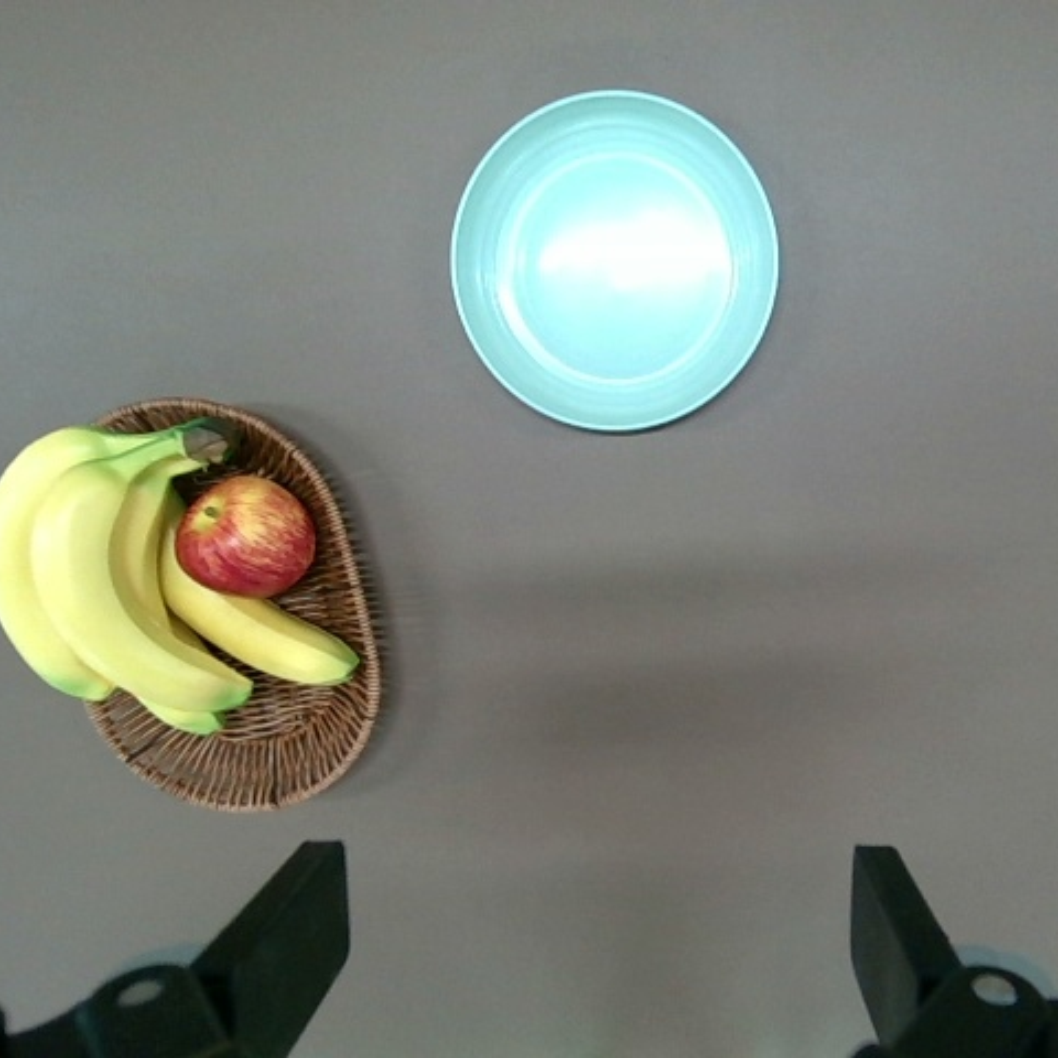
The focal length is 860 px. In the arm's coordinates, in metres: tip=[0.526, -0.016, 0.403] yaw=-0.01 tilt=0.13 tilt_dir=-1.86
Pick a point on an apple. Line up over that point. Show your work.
Apple: at (245, 538)
Going straight down, the gripper lands at: (662, 501)
Gap right in the picture: about -0.249 m
Gap up in the picture: about -0.007 m
Picture right, in the arm's axes = (cos(yaw), sin(yaw)) = (cos(-0.01), sin(-0.01)) = (1.000, -0.010)
Picture up, in the arm's axes = (-sin(yaw), cos(yaw)) = (0.010, 1.000)
Move = gap right * picture right + gap up * picture up = -0.249 * (1.000, -0.010) + (-0.007) * (0.010, 1.000) = (-0.249, -0.005) m
Target = tip + move = (0.526, -0.016) + (-0.249, -0.005) = (0.277, -0.021) m
Length of the move = sqrt((-0.249)^2 + (-0.005)^2) = 0.249 m
Lined up before moving (within 0.02 m)? 0.249 >= 0.02, so no
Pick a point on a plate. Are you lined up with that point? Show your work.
Plate: at (613, 247)
Going straight down, the gripper lands at: (662, 501)
Gap right in the picture: about -0.027 m
Gap up in the picture: about 0.160 m
Picture right, in the arm's axes = (cos(yaw), sin(yaw)) = (cos(-0.01), sin(-0.01)) = (1.000, -0.010)
Picture up, in the arm's axes = (-sin(yaw), cos(yaw)) = (0.010, 1.000)
Move = gap right * picture right + gap up * picture up = -0.027 * (1.000, -0.010) + 0.160 * (0.010, 1.000) = (-0.025, 0.160) m
Target = tip + move = (0.526, -0.016) + (-0.025, 0.160) = (0.501, 0.144) m
Length of the move = sqrt((-0.025)^2 + 0.160^2) = 0.162 m
Lined up (within 0.02 m)? 0.162 >= 0.02, so no
